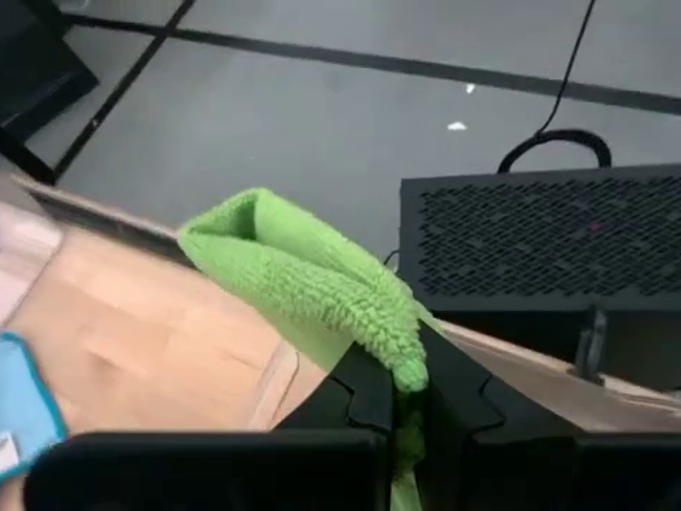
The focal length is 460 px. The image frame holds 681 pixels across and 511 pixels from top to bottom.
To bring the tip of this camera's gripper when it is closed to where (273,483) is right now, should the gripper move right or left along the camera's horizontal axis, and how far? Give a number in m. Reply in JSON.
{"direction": "left", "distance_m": 0.017}

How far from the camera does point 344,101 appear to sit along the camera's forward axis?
66.74 inches

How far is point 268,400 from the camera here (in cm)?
38.8

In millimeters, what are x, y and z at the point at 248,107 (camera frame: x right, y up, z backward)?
(-358, 580, -1805)

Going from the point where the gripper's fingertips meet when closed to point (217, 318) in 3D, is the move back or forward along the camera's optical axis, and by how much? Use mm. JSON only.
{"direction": "forward", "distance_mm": 327}

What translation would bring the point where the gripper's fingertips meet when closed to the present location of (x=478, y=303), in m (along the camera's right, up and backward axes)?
(0.190, -0.050, -0.558)

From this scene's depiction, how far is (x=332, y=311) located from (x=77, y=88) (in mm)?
2378

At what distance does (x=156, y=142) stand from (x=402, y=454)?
196.8 centimetres

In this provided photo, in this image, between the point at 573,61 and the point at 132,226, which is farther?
the point at 573,61

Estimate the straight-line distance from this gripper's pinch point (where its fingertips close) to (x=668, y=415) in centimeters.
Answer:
29.5

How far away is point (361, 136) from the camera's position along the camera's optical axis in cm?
159.7

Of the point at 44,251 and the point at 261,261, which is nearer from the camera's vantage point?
the point at 261,261

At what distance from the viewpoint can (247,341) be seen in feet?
1.375

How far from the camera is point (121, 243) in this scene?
1.653 ft

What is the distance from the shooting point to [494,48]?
5.379ft

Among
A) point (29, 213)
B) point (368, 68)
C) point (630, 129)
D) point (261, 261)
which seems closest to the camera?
point (261, 261)

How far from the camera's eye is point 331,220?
1.461 metres

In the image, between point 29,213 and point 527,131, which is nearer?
point 29,213

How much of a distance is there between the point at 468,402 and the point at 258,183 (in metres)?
1.599

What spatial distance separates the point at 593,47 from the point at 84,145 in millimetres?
1997

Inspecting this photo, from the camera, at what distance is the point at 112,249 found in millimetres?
503

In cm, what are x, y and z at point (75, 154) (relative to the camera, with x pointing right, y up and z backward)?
(-111.1, 42.6, -193.1)

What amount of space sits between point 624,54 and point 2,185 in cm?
174.5

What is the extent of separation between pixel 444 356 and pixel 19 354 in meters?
0.517

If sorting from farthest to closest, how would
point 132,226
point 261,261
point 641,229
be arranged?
point 641,229
point 132,226
point 261,261

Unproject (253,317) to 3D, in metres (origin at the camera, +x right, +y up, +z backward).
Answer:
(-0.081, -0.057, -0.428)

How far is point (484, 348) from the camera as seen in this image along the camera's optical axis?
1.106ft
